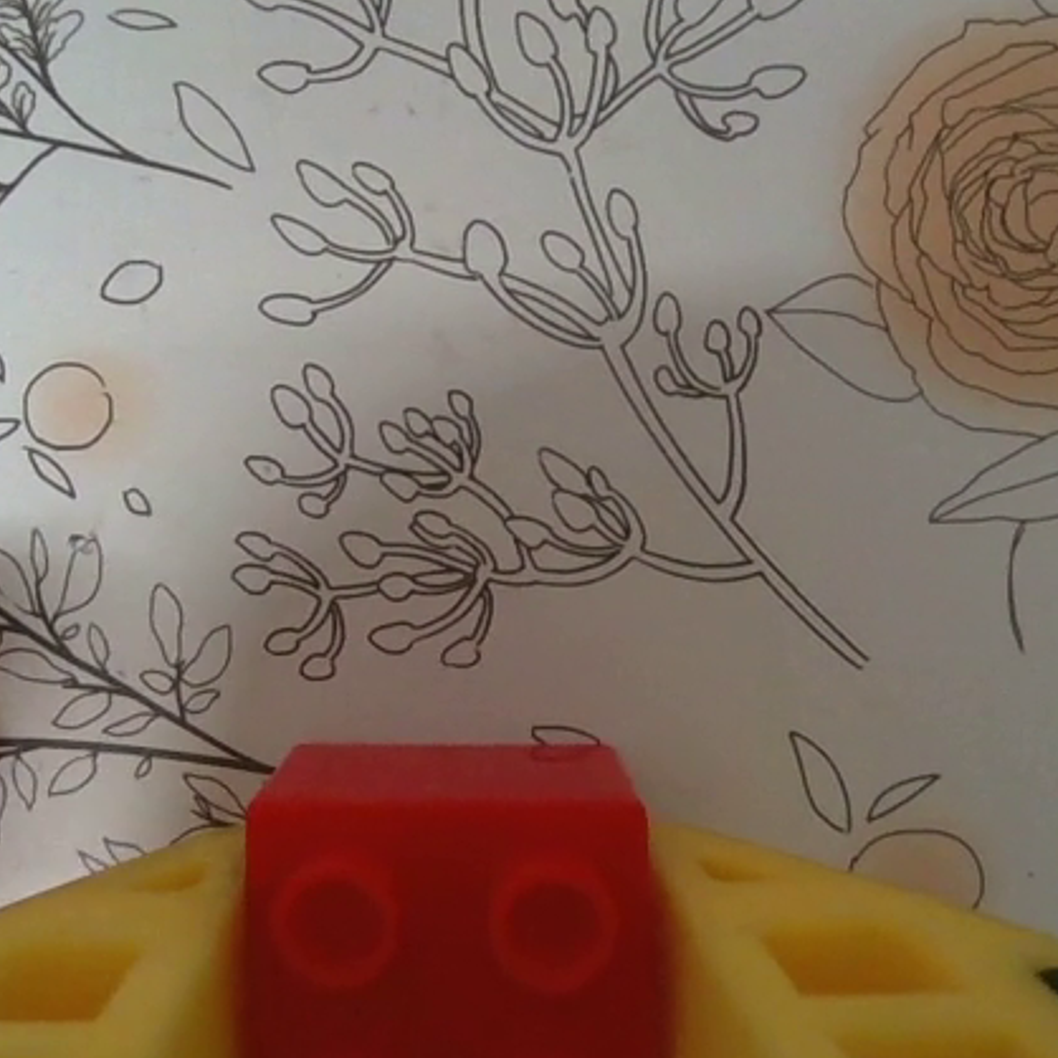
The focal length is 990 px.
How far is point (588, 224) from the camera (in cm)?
9.6
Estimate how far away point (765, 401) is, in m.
0.095
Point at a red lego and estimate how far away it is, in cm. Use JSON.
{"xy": [439, 803], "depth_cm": 7.6}
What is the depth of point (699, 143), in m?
0.095
